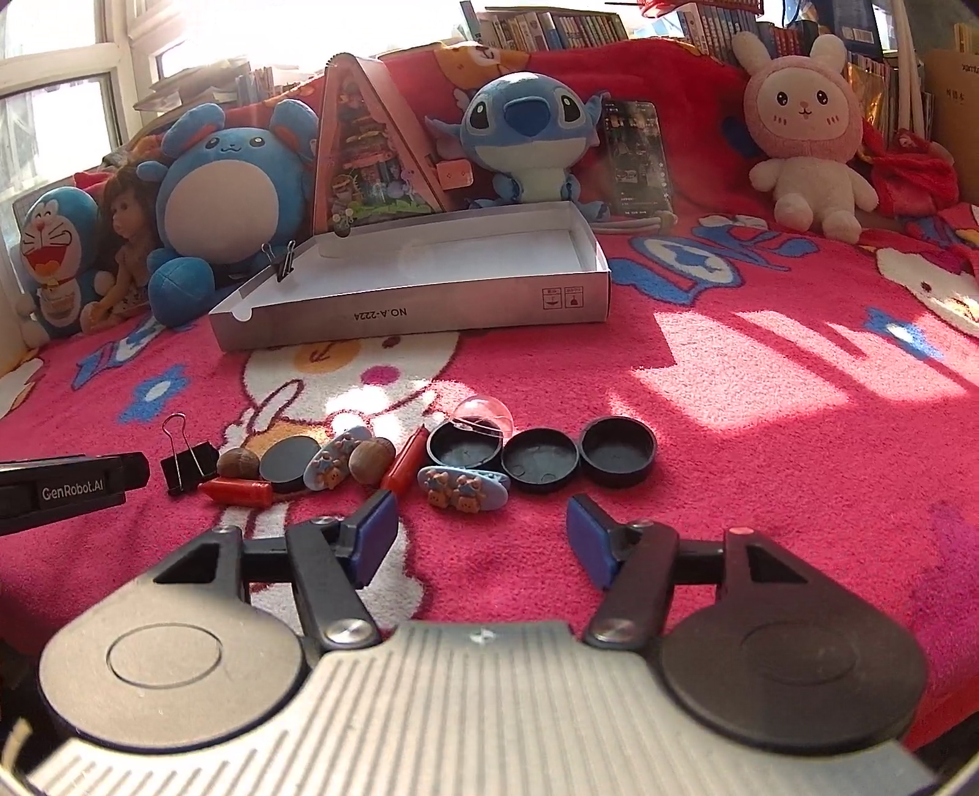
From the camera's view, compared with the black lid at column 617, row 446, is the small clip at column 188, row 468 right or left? Left.
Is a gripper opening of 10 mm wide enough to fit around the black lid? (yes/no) No.
